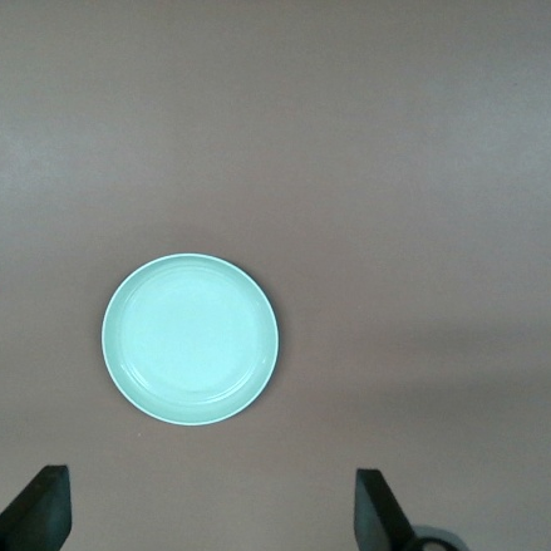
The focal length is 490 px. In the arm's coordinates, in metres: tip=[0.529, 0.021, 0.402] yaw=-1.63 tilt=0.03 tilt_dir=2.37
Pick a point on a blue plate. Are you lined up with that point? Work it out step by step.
Blue plate: at (188, 331)
Spot straight below the gripper: (242, 308)
Offset right in the image ≈ -0.062 m
Offset up in the image ≈ -0.028 m
Image right, in the arm's axes = (cos(yaw), sin(yaw)) = (cos(-1.63), sin(-1.63)) = (-0.059, -0.998)
Image up, in the arm's axes = (-sin(yaw), cos(yaw)) = (0.998, -0.059)
Move = offset right * image right + offset up * image up = -0.062 * (-0.059, -0.998) + (-0.028) * (0.998, -0.059) = (-0.024, 0.064) m
Goal = tip + move = (0.529, 0.021) + (-0.024, 0.064) = (0.505, 0.085) m
Distance to move = sqrt((-0.024)^2 + 0.064^2) = 0.068 m
Lined up (within 0.02 m)? 0.068 >= 0.02, so no
